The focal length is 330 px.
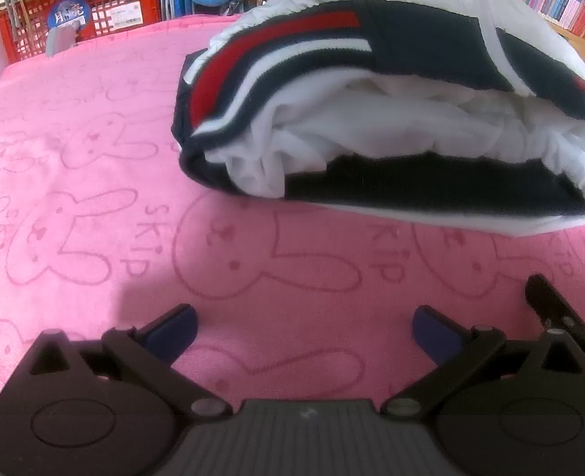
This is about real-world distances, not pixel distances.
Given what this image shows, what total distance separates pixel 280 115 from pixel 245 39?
0.039 m

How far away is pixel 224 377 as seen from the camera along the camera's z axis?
13.7 cm

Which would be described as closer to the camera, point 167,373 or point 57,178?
point 167,373

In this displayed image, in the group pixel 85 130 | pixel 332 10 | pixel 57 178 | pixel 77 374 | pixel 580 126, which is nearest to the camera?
pixel 77 374

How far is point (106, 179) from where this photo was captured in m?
0.204

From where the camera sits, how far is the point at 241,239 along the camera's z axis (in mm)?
181

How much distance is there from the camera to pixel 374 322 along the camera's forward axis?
0.155m

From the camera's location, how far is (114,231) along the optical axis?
179mm

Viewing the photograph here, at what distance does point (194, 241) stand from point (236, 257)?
0.026 meters

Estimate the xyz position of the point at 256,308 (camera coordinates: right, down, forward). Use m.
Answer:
(-0.017, 0.034, 0.158)

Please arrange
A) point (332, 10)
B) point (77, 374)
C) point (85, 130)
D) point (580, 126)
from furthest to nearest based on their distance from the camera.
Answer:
point (85, 130) → point (580, 126) → point (332, 10) → point (77, 374)

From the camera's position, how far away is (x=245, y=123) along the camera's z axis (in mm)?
139

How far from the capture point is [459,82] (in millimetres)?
119

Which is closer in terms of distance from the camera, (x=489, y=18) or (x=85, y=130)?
(x=489, y=18)

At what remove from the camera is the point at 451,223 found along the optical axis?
188mm

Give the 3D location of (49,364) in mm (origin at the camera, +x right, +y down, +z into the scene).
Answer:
(-68, 36, 70)

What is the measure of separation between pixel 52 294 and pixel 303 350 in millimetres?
141

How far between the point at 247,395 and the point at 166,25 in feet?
1.658

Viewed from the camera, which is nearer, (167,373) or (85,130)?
(167,373)

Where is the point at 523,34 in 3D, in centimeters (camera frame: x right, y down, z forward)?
(12.7, -11.2, 12.4)

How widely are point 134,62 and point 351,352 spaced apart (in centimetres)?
38.4

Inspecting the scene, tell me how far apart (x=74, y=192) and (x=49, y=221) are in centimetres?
2.9

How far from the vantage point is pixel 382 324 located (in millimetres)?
154
